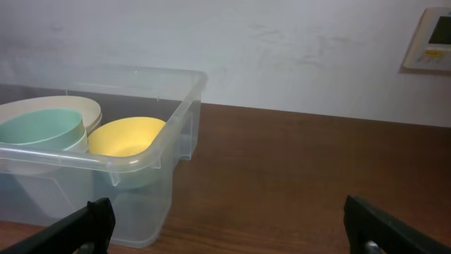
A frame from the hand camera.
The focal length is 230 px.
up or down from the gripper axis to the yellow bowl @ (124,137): down
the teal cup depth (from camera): 10.6 inches
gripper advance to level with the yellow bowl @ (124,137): 10.4 inches
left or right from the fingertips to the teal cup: left
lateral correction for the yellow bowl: 6.6 inches to the left
